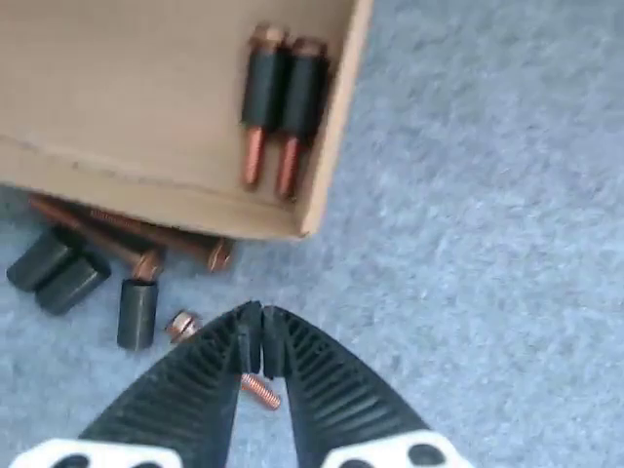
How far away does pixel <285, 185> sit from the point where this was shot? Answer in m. 0.218
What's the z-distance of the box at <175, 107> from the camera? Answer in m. 0.224
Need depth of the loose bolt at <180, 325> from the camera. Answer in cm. 23.0
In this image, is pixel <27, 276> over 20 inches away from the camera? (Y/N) N
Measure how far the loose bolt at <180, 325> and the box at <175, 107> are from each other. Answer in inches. 4.4
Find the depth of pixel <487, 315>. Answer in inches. 9.3
